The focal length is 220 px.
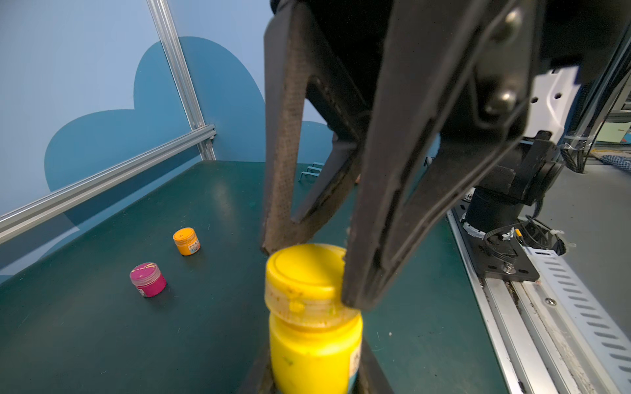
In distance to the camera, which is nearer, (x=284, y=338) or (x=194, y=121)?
(x=284, y=338)

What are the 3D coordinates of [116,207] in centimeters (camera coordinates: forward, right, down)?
(50.4, -44.5, -1.7)

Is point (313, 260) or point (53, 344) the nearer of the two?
point (313, 260)

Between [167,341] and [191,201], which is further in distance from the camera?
[191,201]

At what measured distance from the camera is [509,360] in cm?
22.6

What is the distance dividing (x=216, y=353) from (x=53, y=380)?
0.171 metres

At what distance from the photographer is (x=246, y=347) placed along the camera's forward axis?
0.811 feet

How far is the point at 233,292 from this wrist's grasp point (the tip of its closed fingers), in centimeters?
24.2

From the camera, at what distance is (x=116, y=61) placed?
0.491 m

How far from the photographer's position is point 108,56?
475 mm

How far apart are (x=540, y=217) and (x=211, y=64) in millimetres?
810

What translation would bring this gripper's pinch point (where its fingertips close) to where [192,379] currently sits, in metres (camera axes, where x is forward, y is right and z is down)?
(0.129, -0.121, 0.106)

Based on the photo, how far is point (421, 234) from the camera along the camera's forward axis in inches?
2.97

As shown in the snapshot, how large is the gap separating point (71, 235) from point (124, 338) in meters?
0.322

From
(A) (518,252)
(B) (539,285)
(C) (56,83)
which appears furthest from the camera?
(C) (56,83)

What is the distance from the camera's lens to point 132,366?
0.779ft

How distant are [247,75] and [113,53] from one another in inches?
11.16

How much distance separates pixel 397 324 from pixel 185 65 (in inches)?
30.36

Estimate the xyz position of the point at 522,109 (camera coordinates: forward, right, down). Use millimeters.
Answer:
(72, 68, -32)

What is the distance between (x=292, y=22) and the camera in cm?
7.1

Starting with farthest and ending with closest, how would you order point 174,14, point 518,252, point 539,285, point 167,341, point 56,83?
point 174,14 → point 56,83 → point 518,252 → point 539,285 → point 167,341

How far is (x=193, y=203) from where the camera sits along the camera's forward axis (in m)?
0.497

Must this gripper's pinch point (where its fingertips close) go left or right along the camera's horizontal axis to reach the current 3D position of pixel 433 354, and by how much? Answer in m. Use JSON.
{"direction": "right", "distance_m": 0.129}

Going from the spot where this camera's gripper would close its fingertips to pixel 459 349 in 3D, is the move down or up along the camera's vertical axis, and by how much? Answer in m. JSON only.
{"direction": "down", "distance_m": 0.083}

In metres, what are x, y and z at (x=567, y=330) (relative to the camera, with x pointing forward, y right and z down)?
(0.243, 0.284, 0.119)

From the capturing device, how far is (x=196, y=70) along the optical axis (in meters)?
0.624

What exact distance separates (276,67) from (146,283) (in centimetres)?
32.5
